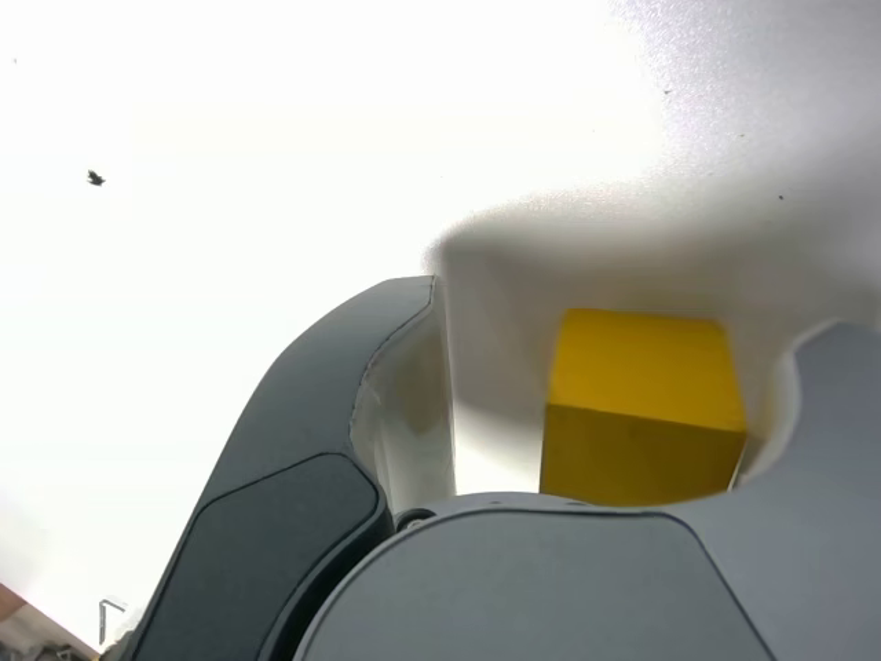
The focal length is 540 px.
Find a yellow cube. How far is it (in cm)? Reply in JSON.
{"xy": [640, 415], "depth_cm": 10.9}
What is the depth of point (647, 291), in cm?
13.8
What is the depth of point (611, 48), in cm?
11.0
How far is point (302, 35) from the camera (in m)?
0.128
